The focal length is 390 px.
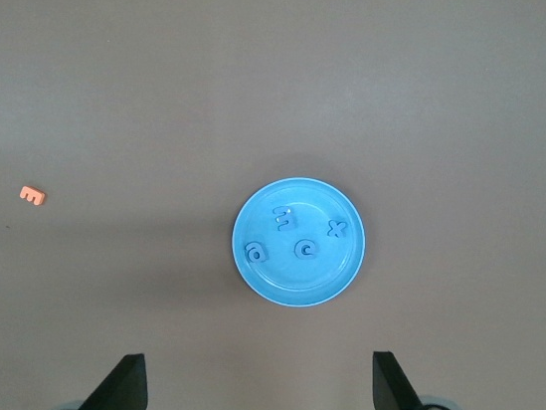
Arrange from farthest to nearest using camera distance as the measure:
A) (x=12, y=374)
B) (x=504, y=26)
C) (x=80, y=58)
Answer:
(x=12, y=374), (x=80, y=58), (x=504, y=26)

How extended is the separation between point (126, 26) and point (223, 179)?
0.847ft

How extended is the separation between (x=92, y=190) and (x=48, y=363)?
0.311 meters

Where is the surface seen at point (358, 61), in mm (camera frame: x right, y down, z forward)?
(123, -206, 555)

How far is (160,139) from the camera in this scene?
1.923 feet

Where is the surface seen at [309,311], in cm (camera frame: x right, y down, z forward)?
(5.9, 17.2, 60.9)

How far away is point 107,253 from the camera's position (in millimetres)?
614

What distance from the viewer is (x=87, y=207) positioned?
60.6cm

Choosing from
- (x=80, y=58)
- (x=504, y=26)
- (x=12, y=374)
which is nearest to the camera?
(x=504, y=26)

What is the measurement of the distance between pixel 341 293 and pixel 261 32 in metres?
0.408

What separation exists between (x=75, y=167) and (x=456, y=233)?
1.951 feet

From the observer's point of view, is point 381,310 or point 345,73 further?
point 381,310

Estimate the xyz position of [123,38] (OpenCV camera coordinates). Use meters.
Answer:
(-0.215, -0.241, 0.569)

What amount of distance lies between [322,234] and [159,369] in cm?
35.5

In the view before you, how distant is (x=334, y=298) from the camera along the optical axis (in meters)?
0.603

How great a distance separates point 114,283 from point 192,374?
19.8 cm

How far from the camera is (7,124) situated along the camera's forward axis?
0.595m

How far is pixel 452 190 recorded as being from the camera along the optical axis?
1.874ft

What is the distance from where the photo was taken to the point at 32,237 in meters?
0.618

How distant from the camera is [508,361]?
23.69 inches

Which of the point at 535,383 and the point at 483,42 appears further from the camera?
the point at 535,383

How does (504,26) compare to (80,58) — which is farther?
(80,58)

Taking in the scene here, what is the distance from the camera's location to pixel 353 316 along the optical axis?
23.87 inches
